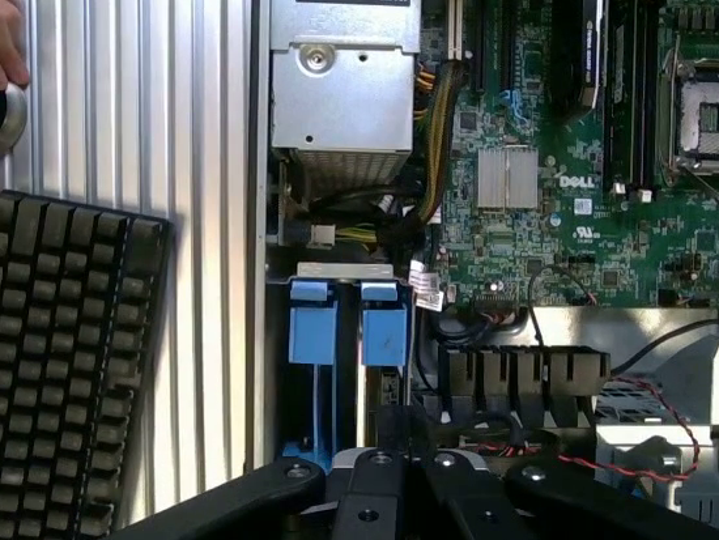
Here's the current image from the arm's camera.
Input: What's the distance from my viewpoint to the keyboard at pixel (x=51, y=352)?
1: 78.9 cm
2: 36.8 cm
Output: 2
Input: So how far is the surface at (x=539, y=24) from the keyboard at pixel (x=51, y=352)?
1: 42.8 cm
2: 22.1 cm
3: 5.9 cm
4: 11.4 cm
Output: 1
Input: i need the depth for the surface at (x=539, y=24)
1: 139.1 cm
2: 19.5 cm
3: 72.2 cm
4: 37.5 cm
Output: 4
Input: Which is the more faraway one, the surface at (x=357, y=148) or the surface at (x=547, y=225)?
1: the surface at (x=547, y=225)
2: the surface at (x=357, y=148)
Output: 1
Input: I need to know which of the surface at (x=195, y=102) and the surface at (x=433, y=290) is farther from the camera.
1: the surface at (x=195, y=102)
2: the surface at (x=433, y=290)
Output: 1
Input: Guess how far the surface at (x=701, y=224) is from the lens.
1: 38.5 cm
2: 54.4 cm
Output: 1
